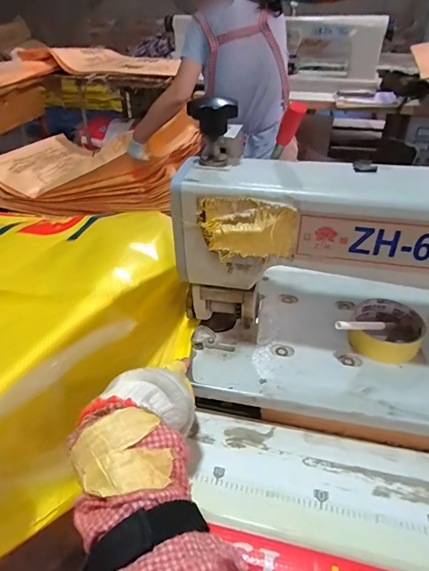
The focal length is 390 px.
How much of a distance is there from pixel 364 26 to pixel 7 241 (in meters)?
1.825

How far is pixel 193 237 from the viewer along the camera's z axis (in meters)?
0.383

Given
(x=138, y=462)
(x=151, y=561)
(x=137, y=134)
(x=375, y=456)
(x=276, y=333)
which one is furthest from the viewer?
(x=137, y=134)

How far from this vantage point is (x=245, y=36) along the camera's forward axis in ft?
4.096

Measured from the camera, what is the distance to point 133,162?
157.9 centimetres

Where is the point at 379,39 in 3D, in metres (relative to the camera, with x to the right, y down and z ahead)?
(0.712, -1.068, 1.672)

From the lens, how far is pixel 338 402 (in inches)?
15.48

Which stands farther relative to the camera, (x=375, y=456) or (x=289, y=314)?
(x=289, y=314)

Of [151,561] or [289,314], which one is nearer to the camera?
[151,561]

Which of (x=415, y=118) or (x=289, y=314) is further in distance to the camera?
(x=415, y=118)

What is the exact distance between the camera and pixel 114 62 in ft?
7.359

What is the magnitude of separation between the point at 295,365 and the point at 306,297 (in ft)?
0.422

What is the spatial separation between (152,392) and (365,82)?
73.50 inches

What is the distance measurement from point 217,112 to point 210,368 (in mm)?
263

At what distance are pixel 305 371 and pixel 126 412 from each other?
22.3 centimetres

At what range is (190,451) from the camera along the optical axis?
405 millimetres

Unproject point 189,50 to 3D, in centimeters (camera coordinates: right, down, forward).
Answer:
(-8.0, -76.4, 125.3)

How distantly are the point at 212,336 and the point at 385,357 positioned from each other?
0.653ft

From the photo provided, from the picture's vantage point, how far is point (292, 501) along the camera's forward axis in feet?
1.201

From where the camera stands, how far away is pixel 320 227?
0.344m

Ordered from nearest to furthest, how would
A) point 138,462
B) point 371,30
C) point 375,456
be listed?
point 138,462 → point 375,456 → point 371,30

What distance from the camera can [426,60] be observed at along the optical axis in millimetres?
1728

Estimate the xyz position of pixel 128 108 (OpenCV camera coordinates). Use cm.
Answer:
(-57.2, -117.6, 255.7)
